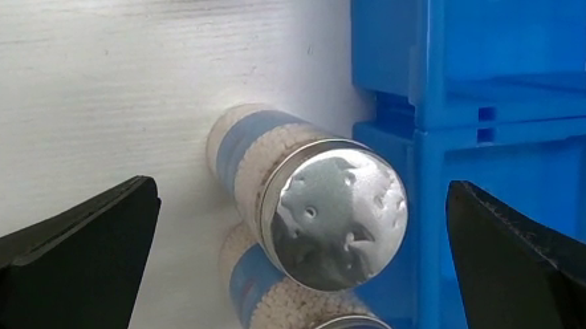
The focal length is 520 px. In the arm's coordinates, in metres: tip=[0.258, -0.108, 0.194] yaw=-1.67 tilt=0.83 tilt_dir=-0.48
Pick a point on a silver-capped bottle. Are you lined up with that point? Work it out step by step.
Silver-capped bottle: at (322, 203)
Where the gripper would land if it went straight down: (197, 124)
Offset right in the picture ≈ 0.022 m
Offset up in the picture ≈ -0.015 m
Picture right, in the arm's axes = (cos(yaw), sin(yaw)) = (cos(-1.67), sin(-1.67)) = (-0.099, -0.995)
Picture up, in the arm's axes = (-sin(yaw), cos(yaw)) = (0.995, -0.099)
Move = offset right × picture right + offset up × picture up = 0.022 × (-0.099, -0.995) + (-0.015) × (0.995, -0.099) = (-0.017, -0.020) m
Target = tip + move = (0.258, -0.108) + (-0.017, -0.020) = (0.241, -0.128) m
Length of the move = √((-0.017)² + (-0.020)²) = 0.026 m
Lined up (within 0.02 m)? 0.026 ≥ 0.02, so no
